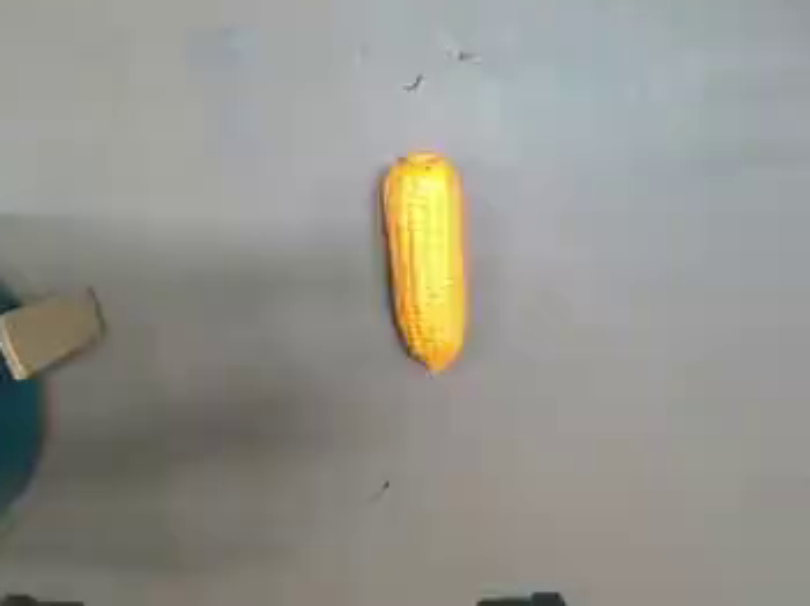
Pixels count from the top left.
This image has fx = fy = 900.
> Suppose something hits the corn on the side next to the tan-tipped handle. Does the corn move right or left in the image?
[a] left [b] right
b
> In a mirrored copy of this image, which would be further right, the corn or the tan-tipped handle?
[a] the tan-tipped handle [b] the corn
a
